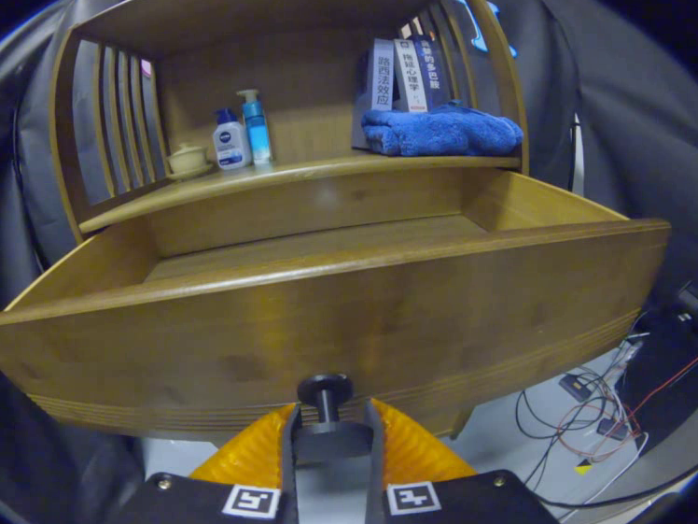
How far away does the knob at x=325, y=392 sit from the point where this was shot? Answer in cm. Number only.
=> 13
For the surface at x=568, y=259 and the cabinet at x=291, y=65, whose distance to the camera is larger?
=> cabinet at x=291, y=65
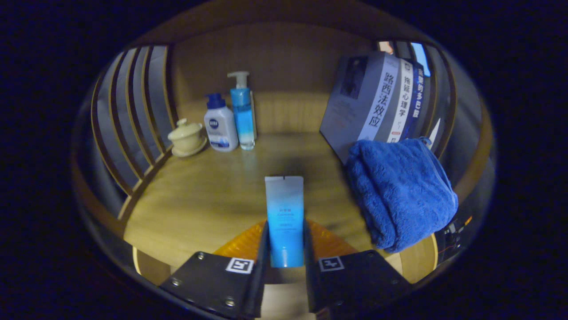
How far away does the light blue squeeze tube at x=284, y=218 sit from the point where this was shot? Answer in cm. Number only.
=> 12
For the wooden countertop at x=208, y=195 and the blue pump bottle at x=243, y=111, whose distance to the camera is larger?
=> blue pump bottle
